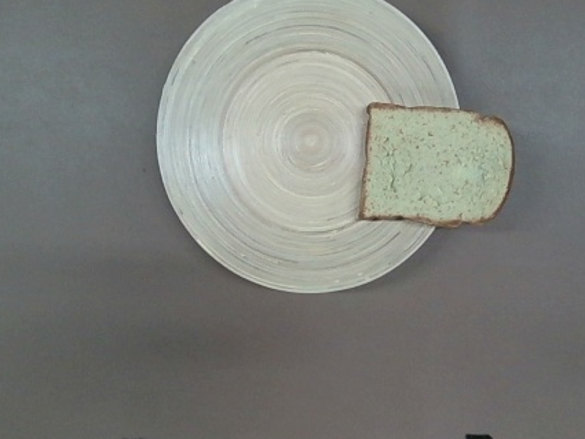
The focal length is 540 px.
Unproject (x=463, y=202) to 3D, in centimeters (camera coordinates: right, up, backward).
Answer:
(16.1, 1.6, -49.2)

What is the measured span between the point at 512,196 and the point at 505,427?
0.257 m

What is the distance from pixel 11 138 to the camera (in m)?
0.598

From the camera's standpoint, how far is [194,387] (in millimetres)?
601

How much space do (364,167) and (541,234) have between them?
7.94 inches

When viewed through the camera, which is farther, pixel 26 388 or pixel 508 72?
pixel 26 388

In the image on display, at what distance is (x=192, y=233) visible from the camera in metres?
0.562

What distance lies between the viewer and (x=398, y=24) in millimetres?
507

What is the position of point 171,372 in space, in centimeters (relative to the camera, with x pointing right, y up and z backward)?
(-13.5, -17.1, -60.3)

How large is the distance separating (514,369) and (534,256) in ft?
0.414

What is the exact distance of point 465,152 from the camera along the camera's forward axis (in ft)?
1.595

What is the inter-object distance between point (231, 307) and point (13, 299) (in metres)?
0.245

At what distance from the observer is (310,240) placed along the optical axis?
1.831ft

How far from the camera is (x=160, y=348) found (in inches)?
23.69

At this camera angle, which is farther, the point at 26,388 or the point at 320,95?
the point at 26,388

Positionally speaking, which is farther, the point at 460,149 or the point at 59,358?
the point at 59,358

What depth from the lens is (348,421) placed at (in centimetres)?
58.3

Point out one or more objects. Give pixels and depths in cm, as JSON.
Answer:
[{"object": "bread", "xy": [437, 164], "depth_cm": 49.7}, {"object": "plate", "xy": [270, 142], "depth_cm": 56.0}]
